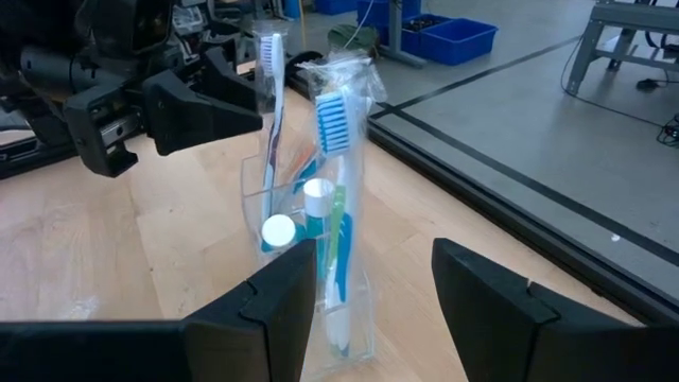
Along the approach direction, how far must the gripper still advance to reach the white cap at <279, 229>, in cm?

Roughly 11.3cm.

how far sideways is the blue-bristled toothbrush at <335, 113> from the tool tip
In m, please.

Roughly 0.013m left.

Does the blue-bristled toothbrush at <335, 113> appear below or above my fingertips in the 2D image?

In the 2D image, the blue-bristled toothbrush at <335, 113> is above the fingertips.

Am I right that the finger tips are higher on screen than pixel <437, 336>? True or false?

True.

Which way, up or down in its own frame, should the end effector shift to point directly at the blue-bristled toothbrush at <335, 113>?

Move the gripper up.

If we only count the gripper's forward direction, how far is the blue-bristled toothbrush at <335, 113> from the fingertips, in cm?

The blue-bristled toothbrush at <335, 113> is 5.2cm ahead.

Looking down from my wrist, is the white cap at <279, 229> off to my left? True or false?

True

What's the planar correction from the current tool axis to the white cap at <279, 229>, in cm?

It's 5.2cm left and 5.0cm down in the gripper's frame.

